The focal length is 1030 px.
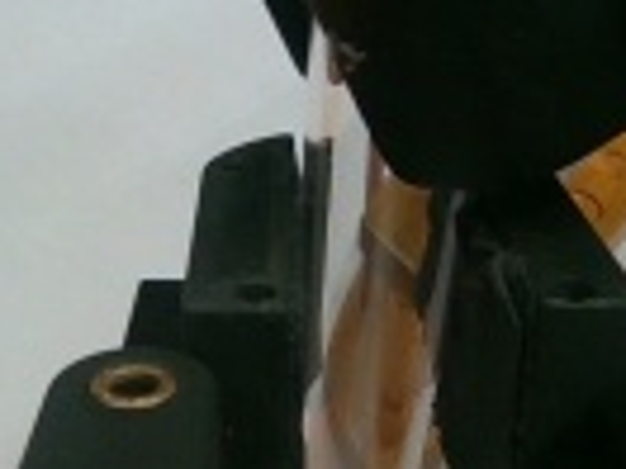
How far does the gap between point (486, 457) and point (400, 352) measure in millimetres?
12

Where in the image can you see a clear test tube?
[367,457]

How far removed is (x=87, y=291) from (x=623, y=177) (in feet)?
0.617

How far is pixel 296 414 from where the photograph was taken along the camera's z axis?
79 millimetres

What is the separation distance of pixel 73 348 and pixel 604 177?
7.41 inches

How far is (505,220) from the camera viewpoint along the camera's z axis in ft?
0.269

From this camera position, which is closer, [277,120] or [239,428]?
[239,428]

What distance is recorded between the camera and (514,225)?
8.1 centimetres

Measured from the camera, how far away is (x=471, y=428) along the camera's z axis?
3.30 inches

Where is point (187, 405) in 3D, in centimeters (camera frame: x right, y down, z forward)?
(-0.8, 1.1, 6.9)

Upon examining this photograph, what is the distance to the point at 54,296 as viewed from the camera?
1.029ft

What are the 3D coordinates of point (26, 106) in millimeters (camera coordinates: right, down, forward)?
(-109, -48, 384)

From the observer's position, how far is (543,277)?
0.075m

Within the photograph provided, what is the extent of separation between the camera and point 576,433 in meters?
0.076

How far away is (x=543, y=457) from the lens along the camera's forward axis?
0.251 feet
